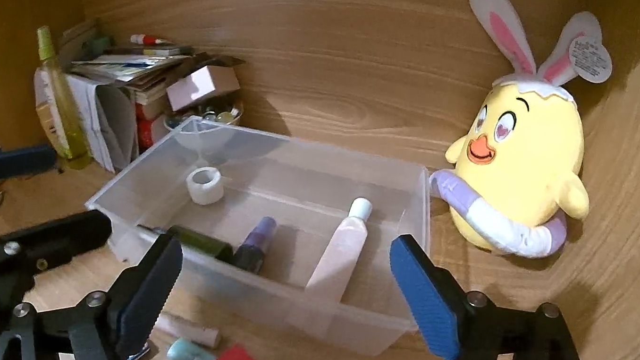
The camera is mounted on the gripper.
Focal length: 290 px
Measured across, the tape roll at pixel column 204, row 182 comes to 38 millimeters.
Comparing how far the yellow bunny-eared plush at pixel column 521, row 152 and the tape roll at pixel column 204, row 182 are from the camera, the nearer is the yellow bunny-eared plush.
